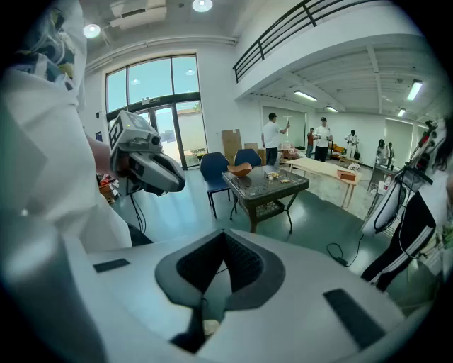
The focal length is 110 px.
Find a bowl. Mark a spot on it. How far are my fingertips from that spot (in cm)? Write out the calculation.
Where the fingertips would meet: at (219, 230), depth ≈ 10.7 cm
Bowl: at (241, 170), depth ≈ 94.8 cm
Ahead = object depth - fingertip depth = 94.8 - 10.7 = 84.1 cm
Right of the fingertips ≈ 14.6 cm
Down from the fingertips ≈ -13.8 cm
Distance = √(ahead² + right² + down²) = √(84.1² + 14.6² + (-13.8)²) = 86.5 cm
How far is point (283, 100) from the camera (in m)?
4.033
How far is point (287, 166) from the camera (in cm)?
407.1
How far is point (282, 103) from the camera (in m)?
4.058
